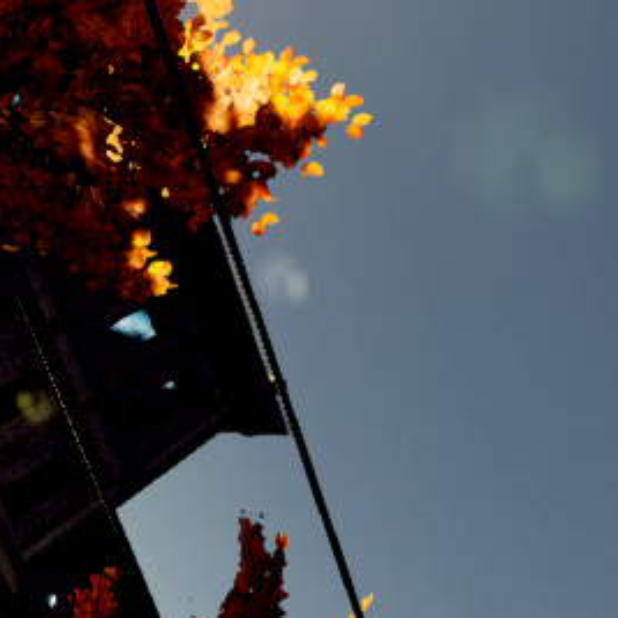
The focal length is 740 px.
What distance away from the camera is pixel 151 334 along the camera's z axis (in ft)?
47.6

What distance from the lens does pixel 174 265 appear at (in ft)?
48.8

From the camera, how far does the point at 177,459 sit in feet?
47.8

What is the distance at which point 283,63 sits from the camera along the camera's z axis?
25.2 ft

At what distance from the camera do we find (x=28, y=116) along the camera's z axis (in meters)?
7.08

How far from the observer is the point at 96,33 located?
20.2 ft

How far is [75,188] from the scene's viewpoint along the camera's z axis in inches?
289

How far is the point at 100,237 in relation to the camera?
7.54 m
